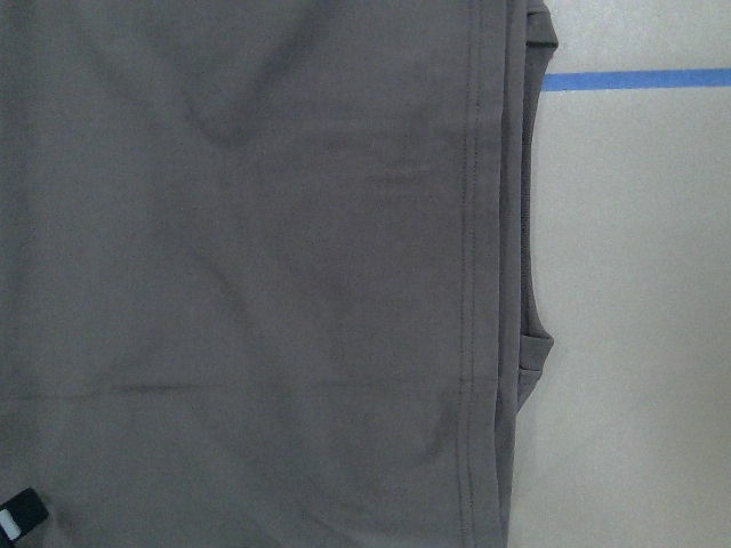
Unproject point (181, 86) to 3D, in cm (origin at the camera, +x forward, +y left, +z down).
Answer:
(33.0, 11.6, -11.6)

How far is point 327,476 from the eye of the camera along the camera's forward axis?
1.008ft

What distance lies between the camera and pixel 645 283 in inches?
11.52

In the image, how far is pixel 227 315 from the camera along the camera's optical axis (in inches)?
12.59

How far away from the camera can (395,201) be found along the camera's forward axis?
12.22 inches

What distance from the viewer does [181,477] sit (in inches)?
12.54

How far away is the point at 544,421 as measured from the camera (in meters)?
0.297

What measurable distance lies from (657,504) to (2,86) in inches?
18.64

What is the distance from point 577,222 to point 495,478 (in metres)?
0.152

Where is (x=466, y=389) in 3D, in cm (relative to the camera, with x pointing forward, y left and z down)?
(29.9, -5.6, 6.7)

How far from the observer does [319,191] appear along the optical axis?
317 mm

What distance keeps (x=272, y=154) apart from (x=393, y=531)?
0.231 meters

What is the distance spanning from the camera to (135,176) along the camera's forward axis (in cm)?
33.2

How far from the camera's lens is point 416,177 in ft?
1.015

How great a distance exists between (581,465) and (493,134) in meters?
0.193

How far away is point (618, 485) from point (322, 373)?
6.92 inches

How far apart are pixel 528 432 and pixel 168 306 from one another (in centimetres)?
22.6

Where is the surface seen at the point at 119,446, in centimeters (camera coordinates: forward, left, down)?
(32.5, 15.3, 10.8)

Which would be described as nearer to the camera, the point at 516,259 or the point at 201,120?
the point at 516,259

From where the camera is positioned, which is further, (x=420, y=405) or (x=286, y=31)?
(x=286, y=31)

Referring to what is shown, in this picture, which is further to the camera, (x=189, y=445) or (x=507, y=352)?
(x=189, y=445)
